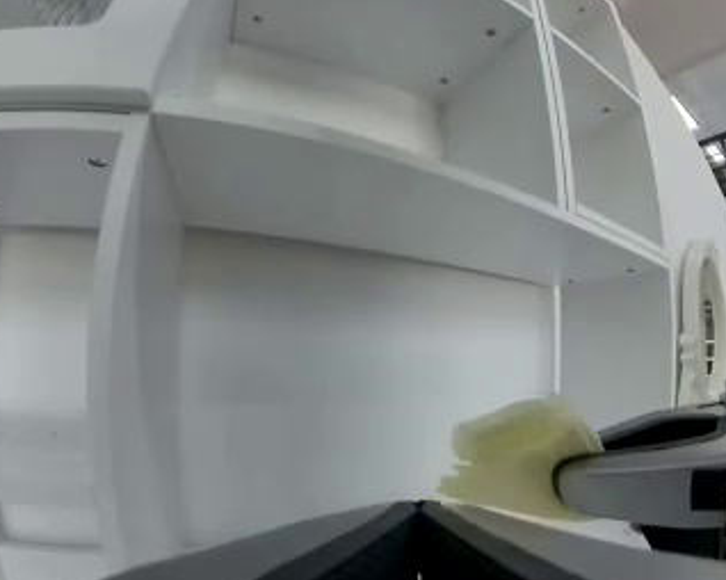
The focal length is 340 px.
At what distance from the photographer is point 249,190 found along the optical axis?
0.343m

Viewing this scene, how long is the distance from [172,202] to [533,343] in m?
0.654

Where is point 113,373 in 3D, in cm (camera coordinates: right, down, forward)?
(-15.8, 4.7, 19.2)

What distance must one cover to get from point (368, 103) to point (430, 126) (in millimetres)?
121

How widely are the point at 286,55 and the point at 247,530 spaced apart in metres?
0.733

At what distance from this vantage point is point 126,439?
0.206m

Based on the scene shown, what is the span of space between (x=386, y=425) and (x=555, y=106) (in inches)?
20.33

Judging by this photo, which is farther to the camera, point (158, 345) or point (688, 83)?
point (688, 83)

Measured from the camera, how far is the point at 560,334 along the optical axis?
0.656 m

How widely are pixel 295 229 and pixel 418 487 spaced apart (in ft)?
1.472

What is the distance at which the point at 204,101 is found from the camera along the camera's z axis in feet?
0.756

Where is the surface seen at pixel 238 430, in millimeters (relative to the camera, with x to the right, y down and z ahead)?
(-175, 188, 441)

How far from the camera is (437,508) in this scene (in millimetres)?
96

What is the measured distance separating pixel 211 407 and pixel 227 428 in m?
0.035

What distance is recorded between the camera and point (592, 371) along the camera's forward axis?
0.571 meters

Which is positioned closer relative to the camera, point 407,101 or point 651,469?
point 651,469

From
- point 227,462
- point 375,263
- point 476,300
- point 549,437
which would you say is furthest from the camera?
point 476,300

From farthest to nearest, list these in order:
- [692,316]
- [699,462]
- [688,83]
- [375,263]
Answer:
[688,83]
[692,316]
[375,263]
[699,462]

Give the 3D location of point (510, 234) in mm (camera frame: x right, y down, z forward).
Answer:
(183, -74, 411)

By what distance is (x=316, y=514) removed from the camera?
44.5 centimetres

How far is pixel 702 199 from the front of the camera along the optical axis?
1227 mm

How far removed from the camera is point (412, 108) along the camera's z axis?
602mm
